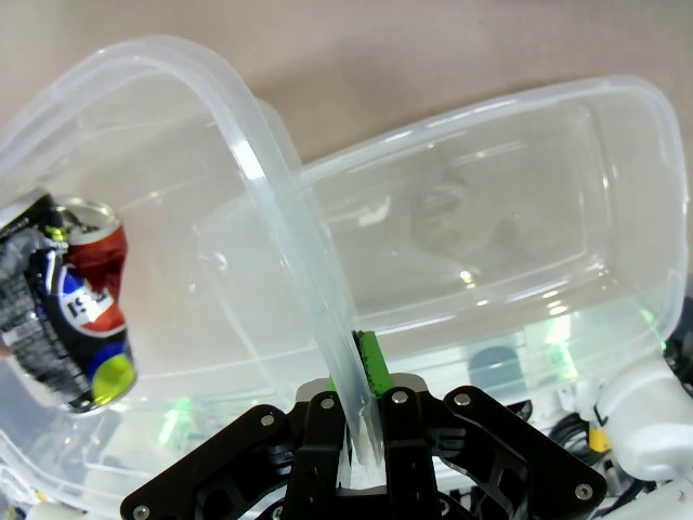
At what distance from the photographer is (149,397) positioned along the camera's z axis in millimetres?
482

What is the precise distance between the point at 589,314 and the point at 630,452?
0.517 feet

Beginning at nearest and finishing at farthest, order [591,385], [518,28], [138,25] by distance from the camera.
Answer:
[518,28], [138,25], [591,385]

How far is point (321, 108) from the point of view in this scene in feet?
0.955

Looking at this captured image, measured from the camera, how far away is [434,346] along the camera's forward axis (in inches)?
14.82

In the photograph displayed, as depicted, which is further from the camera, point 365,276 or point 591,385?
point 591,385

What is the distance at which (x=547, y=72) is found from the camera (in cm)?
25.1

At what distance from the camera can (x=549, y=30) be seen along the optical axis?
0.772 feet

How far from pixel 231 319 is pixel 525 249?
283 millimetres

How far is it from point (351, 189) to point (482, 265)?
0.132m

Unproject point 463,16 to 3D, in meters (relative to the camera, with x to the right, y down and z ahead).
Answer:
(0.088, -0.188, 0.243)

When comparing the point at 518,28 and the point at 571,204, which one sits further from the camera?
the point at 571,204

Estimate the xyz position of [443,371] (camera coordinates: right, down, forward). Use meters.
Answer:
(0.100, 0.106, 0.390)

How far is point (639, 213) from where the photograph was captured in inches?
11.24

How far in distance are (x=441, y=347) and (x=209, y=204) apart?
25.5cm

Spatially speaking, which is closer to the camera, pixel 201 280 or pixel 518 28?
pixel 518 28

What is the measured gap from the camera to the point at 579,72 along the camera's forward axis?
0.245m

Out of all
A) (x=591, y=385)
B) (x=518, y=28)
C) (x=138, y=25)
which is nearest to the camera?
(x=518, y=28)

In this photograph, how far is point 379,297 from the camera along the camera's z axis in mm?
360

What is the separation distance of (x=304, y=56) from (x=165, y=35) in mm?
130

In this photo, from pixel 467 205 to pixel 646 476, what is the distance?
350 millimetres

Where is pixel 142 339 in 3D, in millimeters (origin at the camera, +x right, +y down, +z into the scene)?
(-240, 84, 416)

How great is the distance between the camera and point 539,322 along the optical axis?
350 mm
